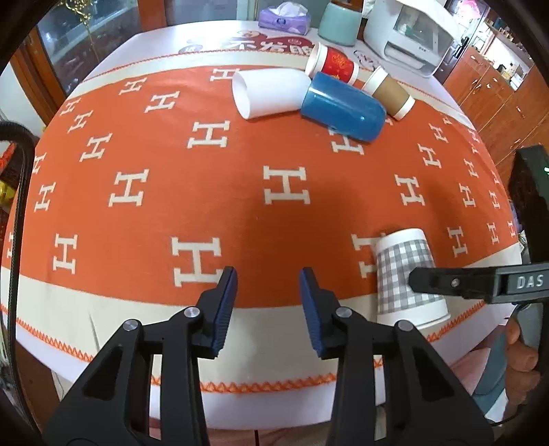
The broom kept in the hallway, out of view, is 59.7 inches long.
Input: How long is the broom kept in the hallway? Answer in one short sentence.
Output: The broom is 59.7 inches long.
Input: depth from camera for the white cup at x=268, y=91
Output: 209mm
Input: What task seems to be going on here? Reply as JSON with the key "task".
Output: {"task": "picking up and moving cups on a table"}
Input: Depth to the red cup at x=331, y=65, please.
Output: 261mm
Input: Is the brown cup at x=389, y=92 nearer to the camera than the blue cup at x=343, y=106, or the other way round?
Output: the blue cup
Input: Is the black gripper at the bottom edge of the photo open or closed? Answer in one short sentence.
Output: The gripper at the bottom edge is open.
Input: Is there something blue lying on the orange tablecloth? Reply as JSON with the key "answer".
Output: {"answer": "yes"}
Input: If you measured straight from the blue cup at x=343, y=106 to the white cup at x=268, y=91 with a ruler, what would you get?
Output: 90mm
